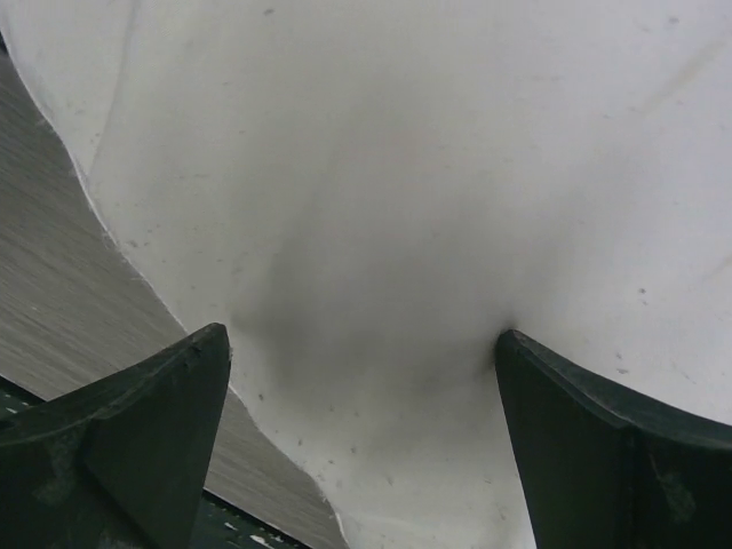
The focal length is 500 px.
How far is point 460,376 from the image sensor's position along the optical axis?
15.2 cm

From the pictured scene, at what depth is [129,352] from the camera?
12.13 inches

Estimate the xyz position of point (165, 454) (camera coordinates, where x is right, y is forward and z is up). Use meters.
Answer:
(-0.042, 0.103, -0.038)

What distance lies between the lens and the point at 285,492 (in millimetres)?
344

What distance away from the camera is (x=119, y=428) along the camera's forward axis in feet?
0.276

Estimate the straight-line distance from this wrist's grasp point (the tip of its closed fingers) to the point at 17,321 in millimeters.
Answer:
251

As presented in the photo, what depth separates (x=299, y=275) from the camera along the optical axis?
149 millimetres

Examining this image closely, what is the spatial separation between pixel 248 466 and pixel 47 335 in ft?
0.496

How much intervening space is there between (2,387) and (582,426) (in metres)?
0.337

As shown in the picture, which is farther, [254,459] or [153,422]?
[254,459]

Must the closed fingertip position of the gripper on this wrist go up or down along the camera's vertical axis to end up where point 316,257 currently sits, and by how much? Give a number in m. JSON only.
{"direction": "up", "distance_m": 0.025}

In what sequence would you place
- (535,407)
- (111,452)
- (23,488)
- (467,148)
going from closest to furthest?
(23,488)
(111,452)
(535,407)
(467,148)

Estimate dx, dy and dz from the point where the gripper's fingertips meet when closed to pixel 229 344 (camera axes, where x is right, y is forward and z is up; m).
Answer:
(-0.040, 0.002, -0.002)

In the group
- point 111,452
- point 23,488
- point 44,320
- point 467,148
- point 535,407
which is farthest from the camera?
point 44,320

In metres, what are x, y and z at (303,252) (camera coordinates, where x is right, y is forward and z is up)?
(-0.019, 0.148, 0.007)

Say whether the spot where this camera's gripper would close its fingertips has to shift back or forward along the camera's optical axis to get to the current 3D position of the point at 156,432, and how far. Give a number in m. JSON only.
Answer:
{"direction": "back", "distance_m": 0.051}

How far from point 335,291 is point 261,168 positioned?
1.65 inches

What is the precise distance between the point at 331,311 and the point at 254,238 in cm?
3.2

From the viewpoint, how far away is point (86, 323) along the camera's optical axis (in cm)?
30.0

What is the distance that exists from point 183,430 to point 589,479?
0.279ft

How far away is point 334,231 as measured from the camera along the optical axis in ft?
0.479

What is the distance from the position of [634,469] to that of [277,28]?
132 millimetres

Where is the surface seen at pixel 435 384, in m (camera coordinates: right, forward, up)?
(0.022, 0.153, -0.034)

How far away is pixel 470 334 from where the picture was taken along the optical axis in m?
0.149

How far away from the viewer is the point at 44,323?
296 millimetres

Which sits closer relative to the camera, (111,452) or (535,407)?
(111,452)
